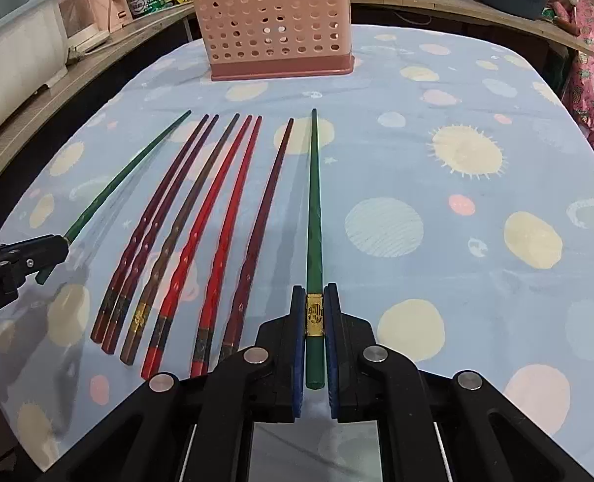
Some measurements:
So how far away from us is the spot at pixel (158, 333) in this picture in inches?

I'd estimate 6.3 inches.

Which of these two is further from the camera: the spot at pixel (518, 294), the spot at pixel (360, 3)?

The farther one is the spot at pixel (360, 3).

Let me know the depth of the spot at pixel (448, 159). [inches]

About 8.2 inches from the camera.

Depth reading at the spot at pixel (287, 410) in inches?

The depth is 2.7 inches.

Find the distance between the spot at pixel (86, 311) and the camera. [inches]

Roughly 6.9 inches from the viewpoint.

